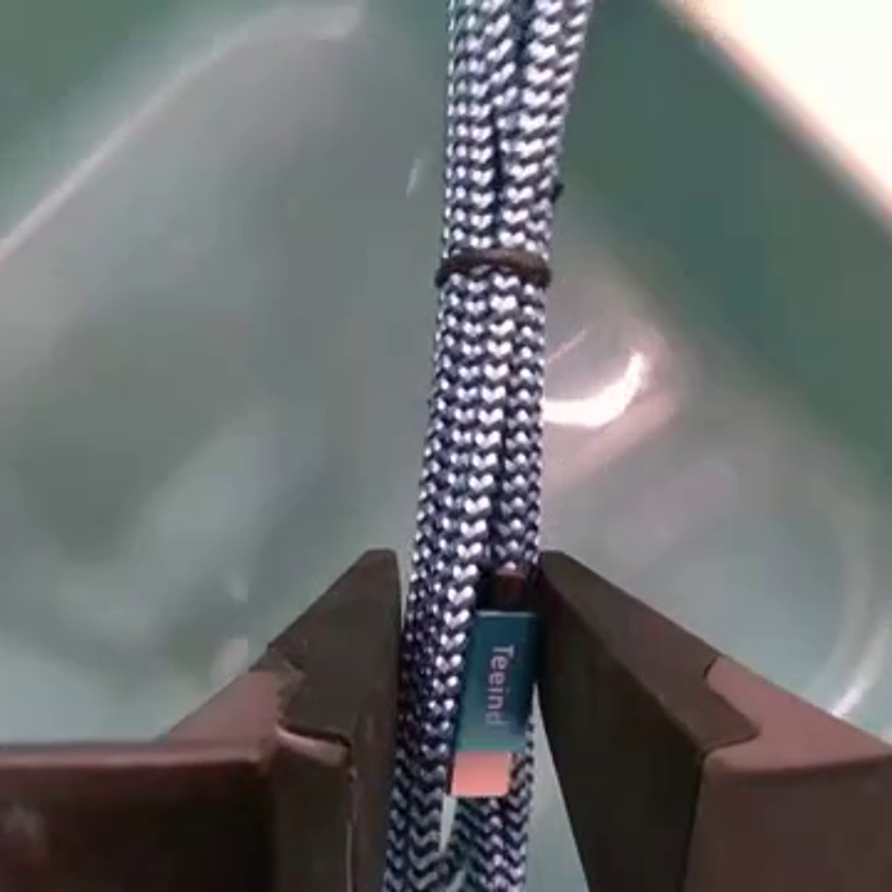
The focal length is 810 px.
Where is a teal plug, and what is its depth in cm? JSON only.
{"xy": [494, 709], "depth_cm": 9.4}
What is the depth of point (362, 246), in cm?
15.2
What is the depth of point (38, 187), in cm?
14.7
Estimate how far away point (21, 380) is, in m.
0.145
